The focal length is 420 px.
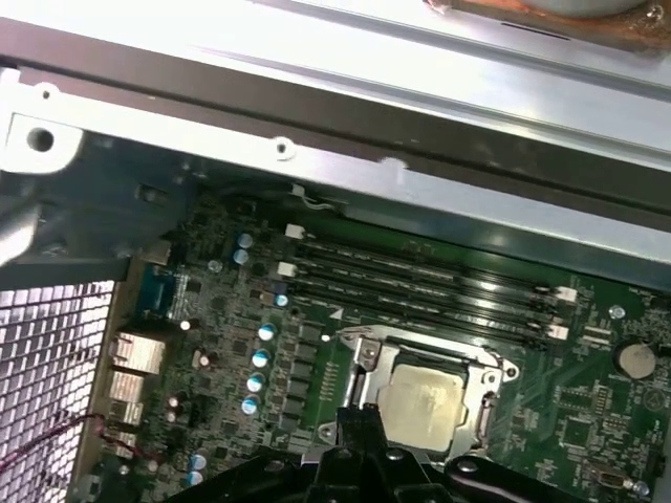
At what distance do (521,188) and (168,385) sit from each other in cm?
21.5

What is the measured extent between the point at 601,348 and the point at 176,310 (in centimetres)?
24.1

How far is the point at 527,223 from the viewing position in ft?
0.277

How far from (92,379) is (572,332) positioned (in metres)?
0.253

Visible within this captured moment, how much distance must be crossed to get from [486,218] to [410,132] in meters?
0.023

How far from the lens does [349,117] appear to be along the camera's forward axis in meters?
0.083

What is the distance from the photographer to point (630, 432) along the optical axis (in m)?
0.234

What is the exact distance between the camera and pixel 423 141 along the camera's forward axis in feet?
0.273

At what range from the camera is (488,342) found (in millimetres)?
232

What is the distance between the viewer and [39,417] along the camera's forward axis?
0.160 meters

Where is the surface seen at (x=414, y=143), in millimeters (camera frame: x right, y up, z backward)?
(16, 23, -83)

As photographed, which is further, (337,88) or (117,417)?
(337,88)

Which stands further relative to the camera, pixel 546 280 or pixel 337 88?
pixel 337 88

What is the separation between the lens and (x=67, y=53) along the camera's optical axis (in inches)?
3.29

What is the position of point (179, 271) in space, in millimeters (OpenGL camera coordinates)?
(-86, -9, -232)

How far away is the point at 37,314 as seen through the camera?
5.76 inches

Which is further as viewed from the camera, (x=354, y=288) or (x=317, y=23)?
(x=317, y=23)

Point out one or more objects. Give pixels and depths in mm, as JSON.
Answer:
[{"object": "cpu cover", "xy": [364, 356], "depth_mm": 226}]
